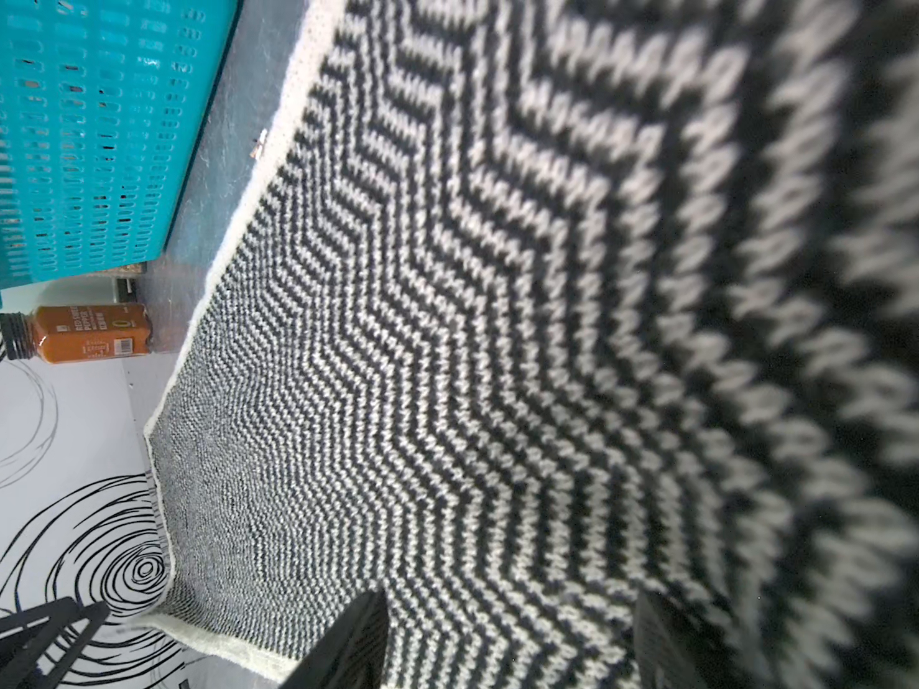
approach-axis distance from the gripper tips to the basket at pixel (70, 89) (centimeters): 16.4
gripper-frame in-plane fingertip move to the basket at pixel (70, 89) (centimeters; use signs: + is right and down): [-20.8, -11.1]
